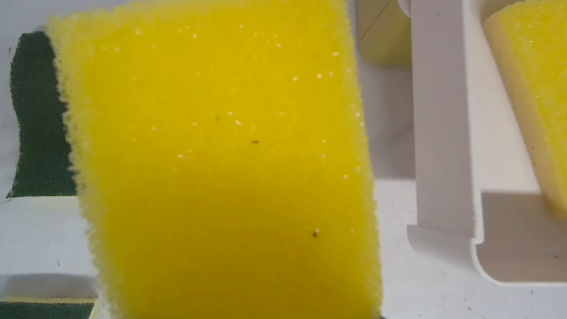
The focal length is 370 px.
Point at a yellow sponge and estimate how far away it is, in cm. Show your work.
Position in the image: (210, 91)
Opposite edges: (93, 254), (374, 211)
Apparent size = √((374 - 93)² + (254 - 211)²) = 284 px
Real size ≈ 6.4 cm
Depth = focal length · real size / apparent size = 370 · 6.4 / 284 = 8.3 cm
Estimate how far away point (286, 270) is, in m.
0.082
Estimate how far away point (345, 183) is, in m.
0.082
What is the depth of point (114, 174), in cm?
8.1
